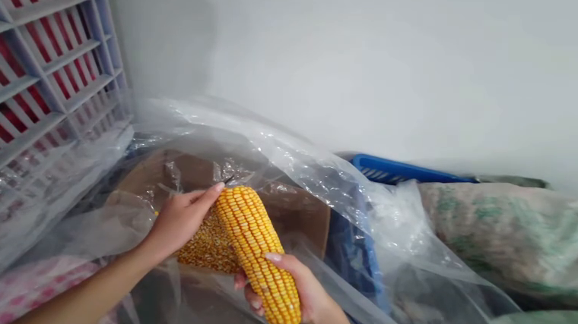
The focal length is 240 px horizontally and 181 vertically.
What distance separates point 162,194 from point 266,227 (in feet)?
0.87

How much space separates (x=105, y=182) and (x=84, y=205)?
6.4cm

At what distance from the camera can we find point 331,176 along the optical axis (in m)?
0.40

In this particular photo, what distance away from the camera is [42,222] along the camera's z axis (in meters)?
0.19

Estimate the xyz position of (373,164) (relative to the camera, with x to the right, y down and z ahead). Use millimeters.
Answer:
(204, 9, 643)

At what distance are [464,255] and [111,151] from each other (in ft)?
2.11

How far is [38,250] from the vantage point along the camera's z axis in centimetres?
22.1

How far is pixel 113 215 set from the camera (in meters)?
0.33

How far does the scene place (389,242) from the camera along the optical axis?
45.3 centimetres

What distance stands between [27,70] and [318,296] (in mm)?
419

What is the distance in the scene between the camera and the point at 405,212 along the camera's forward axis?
1.696ft

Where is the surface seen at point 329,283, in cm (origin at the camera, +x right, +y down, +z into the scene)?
(5.8, 24.3, 37.0)

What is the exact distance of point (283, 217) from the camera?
0.78m

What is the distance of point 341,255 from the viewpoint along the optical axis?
45.1 cm

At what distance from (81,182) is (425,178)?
72.0 centimetres

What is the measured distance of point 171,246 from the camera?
22.1 cm

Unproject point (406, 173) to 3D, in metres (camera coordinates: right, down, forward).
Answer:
(0.296, 0.040, 0.680)
